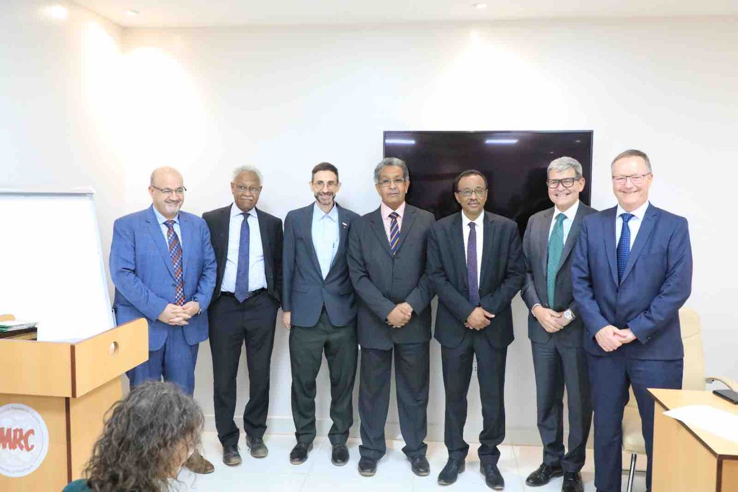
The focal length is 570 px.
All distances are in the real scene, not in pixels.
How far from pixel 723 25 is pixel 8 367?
4442 mm

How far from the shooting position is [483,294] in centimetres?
339

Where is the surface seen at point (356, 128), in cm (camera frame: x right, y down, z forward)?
(-9, -84, 410)

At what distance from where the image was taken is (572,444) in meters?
3.34

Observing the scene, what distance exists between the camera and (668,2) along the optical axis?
11.6ft

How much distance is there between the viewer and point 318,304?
3.63 meters

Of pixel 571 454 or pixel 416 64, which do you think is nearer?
pixel 571 454

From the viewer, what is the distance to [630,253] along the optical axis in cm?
289

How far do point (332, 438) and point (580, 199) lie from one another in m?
2.27

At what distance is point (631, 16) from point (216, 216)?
10.0ft

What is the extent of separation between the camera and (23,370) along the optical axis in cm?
201

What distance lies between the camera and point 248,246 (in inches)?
146

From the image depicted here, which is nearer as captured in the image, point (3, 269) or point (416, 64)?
point (3, 269)

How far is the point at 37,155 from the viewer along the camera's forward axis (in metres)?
3.36

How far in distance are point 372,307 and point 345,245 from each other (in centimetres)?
48

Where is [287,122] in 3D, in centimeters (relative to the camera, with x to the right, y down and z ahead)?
(-59, -89, 414)

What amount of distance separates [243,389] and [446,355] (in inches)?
66.0

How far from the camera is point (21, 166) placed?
324 cm

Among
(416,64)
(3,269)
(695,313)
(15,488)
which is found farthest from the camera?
(416,64)

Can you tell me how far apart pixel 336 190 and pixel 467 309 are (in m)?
1.12

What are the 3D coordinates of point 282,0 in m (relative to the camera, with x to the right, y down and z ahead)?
(-0.54, -1.53, 3.58)

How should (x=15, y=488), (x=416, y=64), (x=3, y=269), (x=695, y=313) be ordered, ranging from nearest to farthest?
(x=15, y=488), (x=3, y=269), (x=695, y=313), (x=416, y=64)
